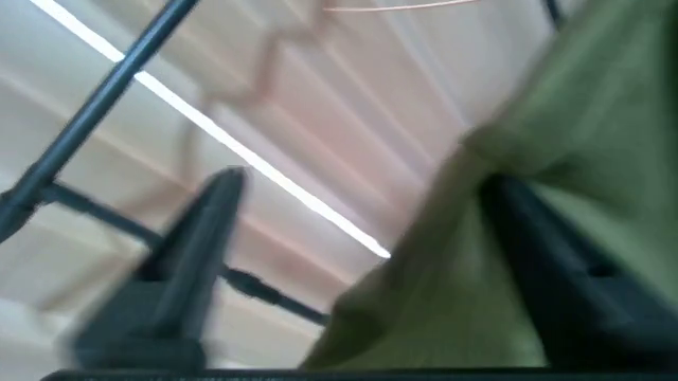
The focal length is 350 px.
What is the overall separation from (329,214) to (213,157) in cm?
28.0

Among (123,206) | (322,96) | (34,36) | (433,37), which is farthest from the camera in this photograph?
(433,37)

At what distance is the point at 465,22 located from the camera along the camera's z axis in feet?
2.659

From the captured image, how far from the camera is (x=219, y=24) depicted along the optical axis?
0.557m

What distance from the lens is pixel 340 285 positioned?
93.3 centimetres

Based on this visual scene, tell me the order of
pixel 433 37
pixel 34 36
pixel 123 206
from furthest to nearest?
pixel 433 37
pixel 123 206
pixel 34 36

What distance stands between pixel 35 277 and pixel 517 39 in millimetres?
1154

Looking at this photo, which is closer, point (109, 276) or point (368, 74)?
point (109, 276)

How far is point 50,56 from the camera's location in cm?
47.0

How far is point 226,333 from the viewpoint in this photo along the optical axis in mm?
752

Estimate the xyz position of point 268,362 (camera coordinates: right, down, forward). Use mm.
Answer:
(-163, 430, 848)

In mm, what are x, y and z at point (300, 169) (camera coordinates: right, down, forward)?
(-69, -37, 692)

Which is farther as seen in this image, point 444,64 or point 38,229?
point 444,64

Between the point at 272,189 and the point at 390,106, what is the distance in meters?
0.340

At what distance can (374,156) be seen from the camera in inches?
31.01

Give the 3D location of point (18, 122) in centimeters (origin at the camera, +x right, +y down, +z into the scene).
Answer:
(-44.0, -9.1, 47.9)

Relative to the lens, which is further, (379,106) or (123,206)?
(379,106)

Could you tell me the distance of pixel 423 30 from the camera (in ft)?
2.523

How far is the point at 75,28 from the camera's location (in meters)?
0.462

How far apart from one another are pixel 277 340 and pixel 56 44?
2.371 feet

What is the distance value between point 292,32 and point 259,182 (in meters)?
0.279

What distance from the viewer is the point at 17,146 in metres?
0.478

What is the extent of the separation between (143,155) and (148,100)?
0.336 ft
